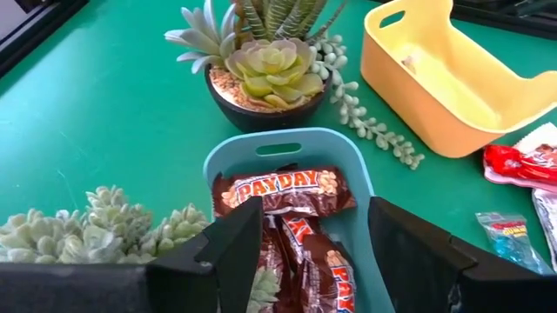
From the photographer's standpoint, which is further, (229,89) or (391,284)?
(229,89)

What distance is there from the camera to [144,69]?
0.302 m

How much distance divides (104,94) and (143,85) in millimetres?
40

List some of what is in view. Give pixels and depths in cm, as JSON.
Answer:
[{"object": "blue basket", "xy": [348, 165], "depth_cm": 19.6}]

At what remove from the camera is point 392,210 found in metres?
0.089

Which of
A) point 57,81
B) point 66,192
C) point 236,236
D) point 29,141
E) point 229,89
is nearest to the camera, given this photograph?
point 236,236

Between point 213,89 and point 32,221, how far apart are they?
14.3cm

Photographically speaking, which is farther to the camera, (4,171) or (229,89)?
(4,171)

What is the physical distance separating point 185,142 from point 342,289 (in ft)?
0.591

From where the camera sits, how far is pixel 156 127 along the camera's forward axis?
268 mm

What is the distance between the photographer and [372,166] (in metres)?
0.247

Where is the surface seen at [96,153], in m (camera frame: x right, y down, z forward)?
(-0.168, -0.005, 0.254)

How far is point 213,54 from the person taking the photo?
20.5 cm

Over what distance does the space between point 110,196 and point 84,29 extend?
1.021 feet

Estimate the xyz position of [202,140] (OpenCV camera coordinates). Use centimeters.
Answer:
(-7.3, -1.7, 26.0)

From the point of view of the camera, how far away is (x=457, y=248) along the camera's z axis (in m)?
0.065

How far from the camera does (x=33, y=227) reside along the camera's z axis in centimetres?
9.8
